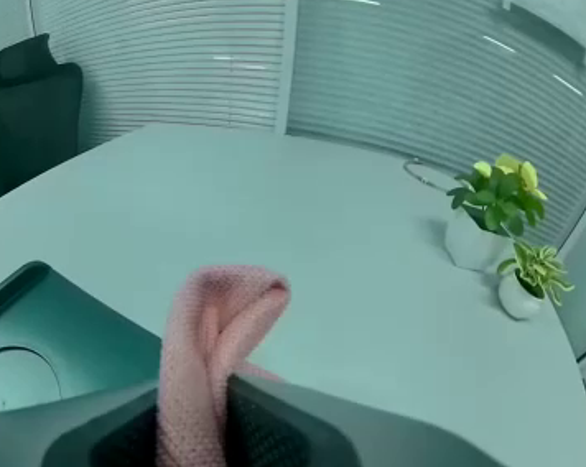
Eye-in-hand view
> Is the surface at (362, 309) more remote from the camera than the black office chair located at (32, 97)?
nope
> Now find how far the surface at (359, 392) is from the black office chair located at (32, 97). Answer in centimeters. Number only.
120.9
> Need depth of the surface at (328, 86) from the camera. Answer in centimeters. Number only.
63.8
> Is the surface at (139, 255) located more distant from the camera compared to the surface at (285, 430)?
yep
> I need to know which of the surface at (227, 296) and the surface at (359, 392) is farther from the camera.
surface at (359, 392)
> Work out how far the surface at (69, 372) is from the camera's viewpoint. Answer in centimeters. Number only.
7.8
